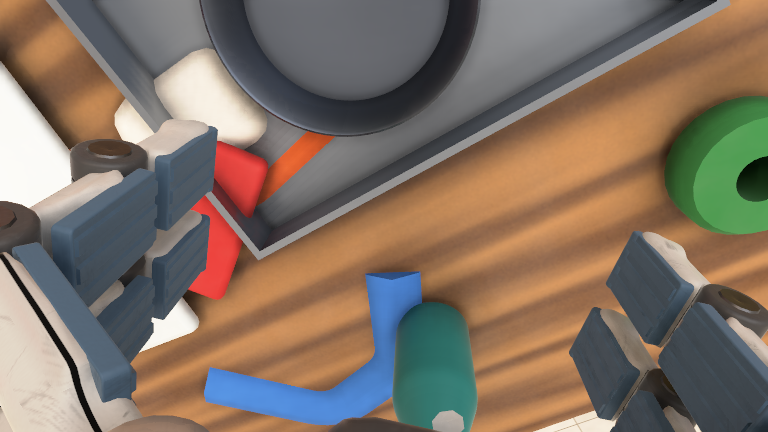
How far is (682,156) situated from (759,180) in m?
0.054

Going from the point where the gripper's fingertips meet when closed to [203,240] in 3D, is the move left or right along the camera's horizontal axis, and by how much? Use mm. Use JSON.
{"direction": "left", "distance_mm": 62}

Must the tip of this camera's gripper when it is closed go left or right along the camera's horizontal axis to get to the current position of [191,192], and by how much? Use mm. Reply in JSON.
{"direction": "left", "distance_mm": 58}

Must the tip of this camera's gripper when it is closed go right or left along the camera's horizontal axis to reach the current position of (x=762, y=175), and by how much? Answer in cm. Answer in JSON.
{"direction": "right", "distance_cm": 22.1}

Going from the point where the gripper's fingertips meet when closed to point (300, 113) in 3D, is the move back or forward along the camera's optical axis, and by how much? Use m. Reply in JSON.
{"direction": "forward", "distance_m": 0.137}

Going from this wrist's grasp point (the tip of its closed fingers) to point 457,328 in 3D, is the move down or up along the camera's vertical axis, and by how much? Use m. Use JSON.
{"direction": "down", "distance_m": 0.070}

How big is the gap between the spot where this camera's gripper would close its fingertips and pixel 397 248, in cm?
20.9

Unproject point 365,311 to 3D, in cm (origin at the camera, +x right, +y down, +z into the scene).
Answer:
(-1.4, 7.4, 38.4)

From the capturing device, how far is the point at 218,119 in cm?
30.6

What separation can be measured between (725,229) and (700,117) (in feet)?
0.226

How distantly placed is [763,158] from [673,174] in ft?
0.180

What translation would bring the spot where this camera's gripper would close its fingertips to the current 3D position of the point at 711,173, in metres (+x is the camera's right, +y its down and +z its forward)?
(0.179, -0.034, 0.131)

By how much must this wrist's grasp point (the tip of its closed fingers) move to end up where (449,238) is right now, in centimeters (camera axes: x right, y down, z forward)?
(3.9, 0.6, 20.2)

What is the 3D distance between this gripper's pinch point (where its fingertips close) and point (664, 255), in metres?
0.069

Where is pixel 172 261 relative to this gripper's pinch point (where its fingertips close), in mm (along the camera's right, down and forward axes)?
(-62, 2, -22)

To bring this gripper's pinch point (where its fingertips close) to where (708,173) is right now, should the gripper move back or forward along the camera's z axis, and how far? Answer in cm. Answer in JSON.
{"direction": "forward", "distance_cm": 13.2}

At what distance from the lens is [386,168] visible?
32.1cm

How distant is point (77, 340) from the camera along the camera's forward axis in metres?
0.062

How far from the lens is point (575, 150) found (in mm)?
317

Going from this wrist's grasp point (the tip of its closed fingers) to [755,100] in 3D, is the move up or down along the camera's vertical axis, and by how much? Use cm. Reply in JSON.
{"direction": "up", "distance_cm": 7.5}
